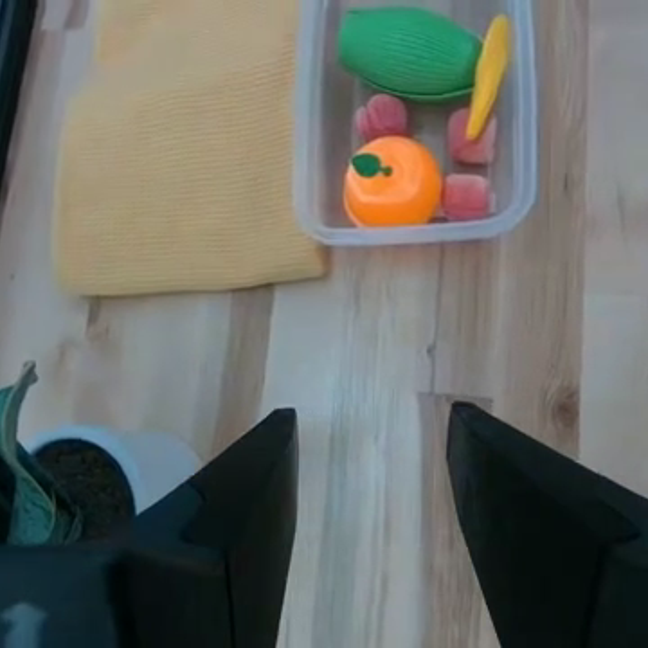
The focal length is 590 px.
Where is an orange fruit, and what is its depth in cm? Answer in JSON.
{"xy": [391, 186], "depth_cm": 30.0}
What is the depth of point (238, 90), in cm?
35.1
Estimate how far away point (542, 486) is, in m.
0.072
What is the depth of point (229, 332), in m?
0.362
